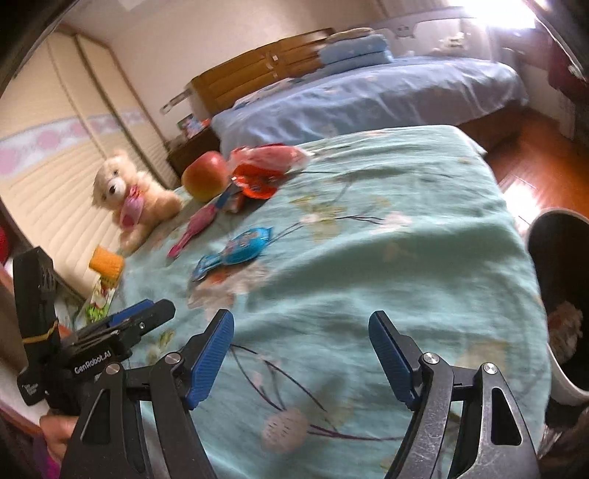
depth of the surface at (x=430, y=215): 6.7 inches
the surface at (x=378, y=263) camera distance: 6.2 inches
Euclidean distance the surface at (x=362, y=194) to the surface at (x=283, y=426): 8.5 inches
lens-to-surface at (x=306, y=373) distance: 5.0 inches
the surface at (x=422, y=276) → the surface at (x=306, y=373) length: 4.0 inches
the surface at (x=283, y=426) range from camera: 4.2 inches
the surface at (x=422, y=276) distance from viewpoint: 5.5 inches
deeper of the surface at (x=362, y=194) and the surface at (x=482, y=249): the surface at (x=362, y=194)
